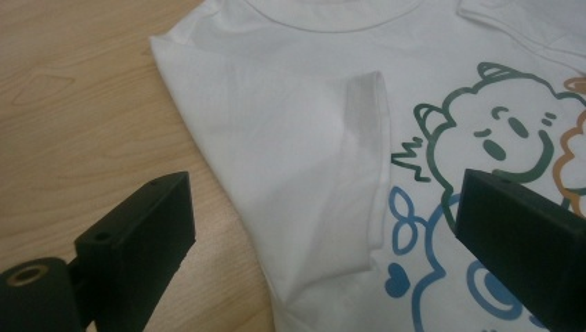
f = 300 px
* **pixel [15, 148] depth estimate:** 6 in
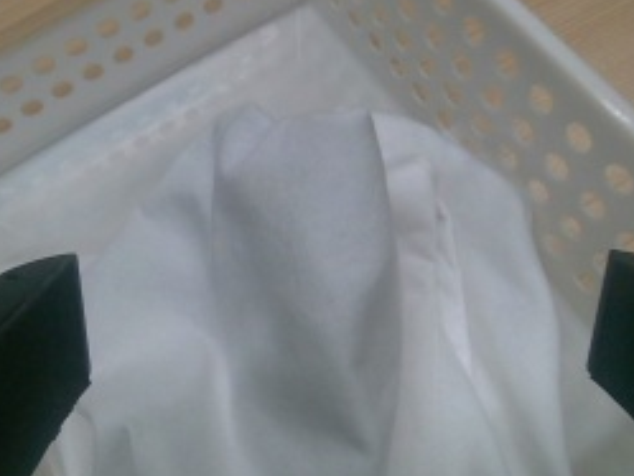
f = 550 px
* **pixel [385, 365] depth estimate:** 6 in
